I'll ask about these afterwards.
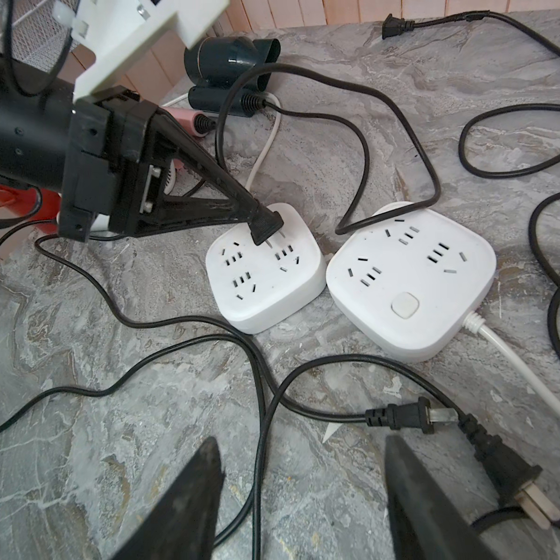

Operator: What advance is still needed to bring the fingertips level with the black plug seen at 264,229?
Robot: About 16.6 cm.
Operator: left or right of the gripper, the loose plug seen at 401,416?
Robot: Right.
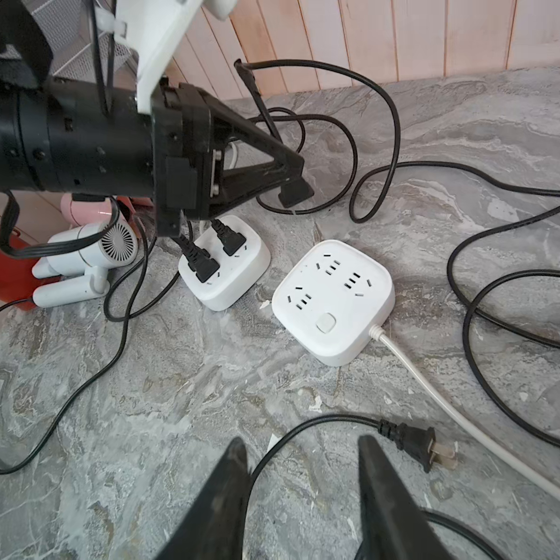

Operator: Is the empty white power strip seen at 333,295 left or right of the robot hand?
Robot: Right.
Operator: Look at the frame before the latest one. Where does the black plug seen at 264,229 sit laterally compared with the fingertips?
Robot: Left: 3.3 cm.
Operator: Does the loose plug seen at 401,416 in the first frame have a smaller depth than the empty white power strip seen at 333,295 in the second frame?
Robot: Yep.
